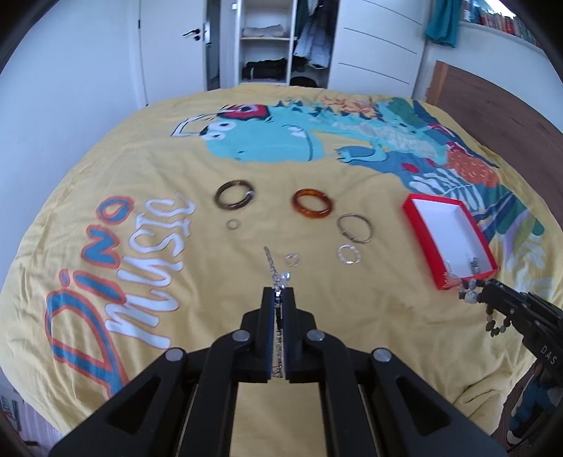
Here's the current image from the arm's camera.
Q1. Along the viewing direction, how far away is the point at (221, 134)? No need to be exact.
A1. 57 centimetres.

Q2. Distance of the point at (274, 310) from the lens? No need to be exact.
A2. 10 centimetres.

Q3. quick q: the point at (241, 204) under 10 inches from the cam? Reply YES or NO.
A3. NO.

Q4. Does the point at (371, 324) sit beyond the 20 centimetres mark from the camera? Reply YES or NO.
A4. YES.

